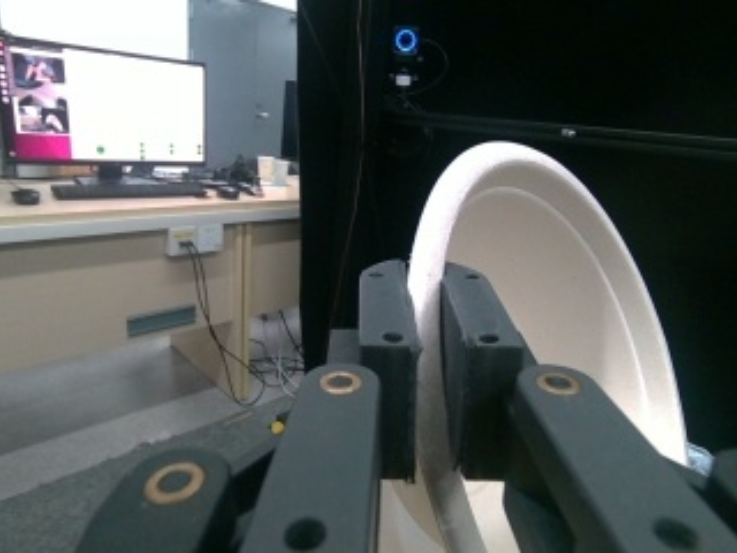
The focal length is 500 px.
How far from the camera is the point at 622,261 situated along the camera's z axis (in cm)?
20.0

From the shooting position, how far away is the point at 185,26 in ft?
14.099

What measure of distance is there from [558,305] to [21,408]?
194.7cm

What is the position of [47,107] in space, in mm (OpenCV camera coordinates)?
(-950, -500, 1467)

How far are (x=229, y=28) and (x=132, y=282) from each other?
3909mm

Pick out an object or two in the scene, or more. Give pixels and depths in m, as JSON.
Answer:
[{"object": "bowl", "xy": [558, 286], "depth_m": 0.208}]

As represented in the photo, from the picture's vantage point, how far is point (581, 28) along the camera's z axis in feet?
3.550

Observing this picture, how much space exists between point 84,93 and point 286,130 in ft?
3.102

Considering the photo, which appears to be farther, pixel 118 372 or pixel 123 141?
pixel 118 372

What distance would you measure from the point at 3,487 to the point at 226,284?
80.7 cm

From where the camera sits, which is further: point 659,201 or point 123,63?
point 123,63

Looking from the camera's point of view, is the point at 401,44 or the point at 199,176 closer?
the point at 401,44

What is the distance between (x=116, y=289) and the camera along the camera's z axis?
1.407m

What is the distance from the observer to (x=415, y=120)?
142.1 cm

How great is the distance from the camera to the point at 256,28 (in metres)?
4.721

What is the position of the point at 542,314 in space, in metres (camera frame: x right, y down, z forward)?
(0.073, 0.016, 0.211)

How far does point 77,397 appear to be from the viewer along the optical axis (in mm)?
1753

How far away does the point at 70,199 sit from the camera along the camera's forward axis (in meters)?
1.423
